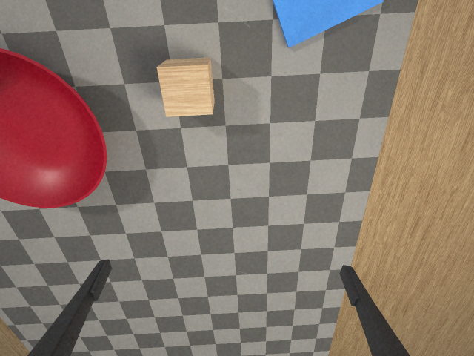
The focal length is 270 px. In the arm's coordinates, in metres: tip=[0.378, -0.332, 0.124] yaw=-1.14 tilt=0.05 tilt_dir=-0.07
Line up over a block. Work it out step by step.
Block: pixel (187, 87)
Going straight down, the gripper lands at: (227, 117)
Offset right in the image ~ -0.036 m
Offset up in the image ~ 0.041 m
Image right, in the arm's axes = (cos(yaw), sin(yaw)) = (cos(-1.14), sin(-1.14)) = (0.418, -0.909)
Image up, in the arm's axes = (-sin(yaw), cos(yaw)) = (0.909, 0.418)
Move = offset right * image right + offset up * image up = -0.036 * (0.418, -0.909) + 0.041 * (0.909, 0.418) = (0.022, 0.050) m
New position = tip + move = (0.378, -0.332) + (0.022, 0.050) = (0.400, -0.282) m
Length of the move = sqrt(0.022**2 + 0.050**2) = 0.055 m
Lined up before moving (within 0.02 m)? 0.055 >= 0.02, so no
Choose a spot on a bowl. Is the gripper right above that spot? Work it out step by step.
Bowl: pixel (45, 137)
Going straight down, the gripper lands at: (227, 117)
Offset right in the image ~ -0.200 m
Offset up in the image ~ -0.028 m
Image right, in the arm's axes = (cos(yaw), sin(yaw)) = (cos(-1.14), sin(-1.14)) = (0.418, -0.909)
Image up, in the arm's axes = (-sin(yaw), cos(yaw)) = (0.909, 0.418)
Move = offset right * image right + offset up * image up = -0.200 * (0.418, -0.909) + (-0.028) * (0.909, 0.418) = (-0.109, 0.170) m
New position = tip + move = (0.378, -0.332) + (-0.109, 0.170) = (0.269, -0.162) m
Length of the move = sqrt((-0.109)**2 + 0.170**2) = 0.202 m
Lined up (within 0.02 m)? 0.202 >= 0.02, so no
